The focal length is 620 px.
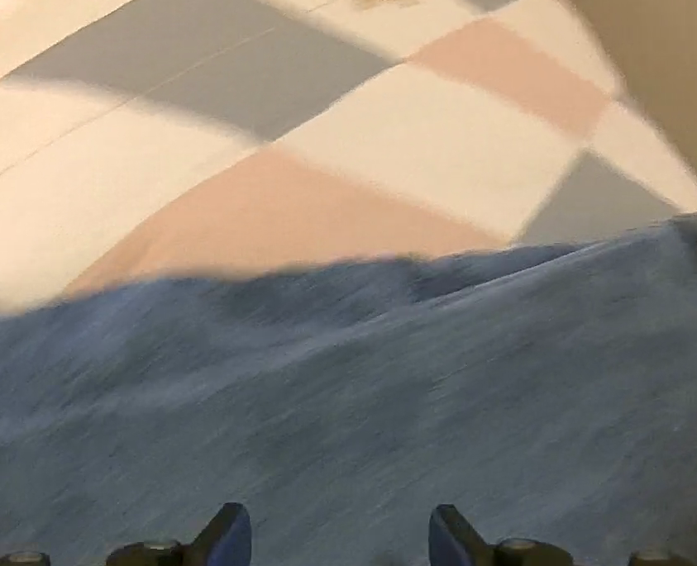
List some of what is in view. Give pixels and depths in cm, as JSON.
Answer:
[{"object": "bed", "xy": [41, 114], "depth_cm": 24.2}]

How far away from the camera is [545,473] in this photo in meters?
0.200

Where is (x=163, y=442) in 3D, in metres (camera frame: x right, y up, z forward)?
(-0.055, -0.046, 0.172)

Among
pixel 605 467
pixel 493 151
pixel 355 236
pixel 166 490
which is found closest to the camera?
pixel 166 490

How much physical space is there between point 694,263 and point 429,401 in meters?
0.211

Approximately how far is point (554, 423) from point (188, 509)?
5.38 inches

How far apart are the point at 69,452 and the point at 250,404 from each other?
5.7 centimetres

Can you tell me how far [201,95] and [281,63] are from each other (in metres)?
0.058

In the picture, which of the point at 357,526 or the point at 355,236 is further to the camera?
the point at 355,236

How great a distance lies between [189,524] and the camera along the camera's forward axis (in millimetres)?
163

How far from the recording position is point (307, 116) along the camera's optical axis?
308 millimetres

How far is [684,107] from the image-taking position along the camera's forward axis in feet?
4.138

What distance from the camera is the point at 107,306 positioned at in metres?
0.187

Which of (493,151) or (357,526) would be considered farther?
(493,151)

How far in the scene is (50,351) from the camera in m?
0.174

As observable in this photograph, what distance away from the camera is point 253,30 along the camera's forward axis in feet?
1.072

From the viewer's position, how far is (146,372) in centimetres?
18.0

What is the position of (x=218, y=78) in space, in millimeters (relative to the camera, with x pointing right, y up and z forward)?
(-65, 106, 297)
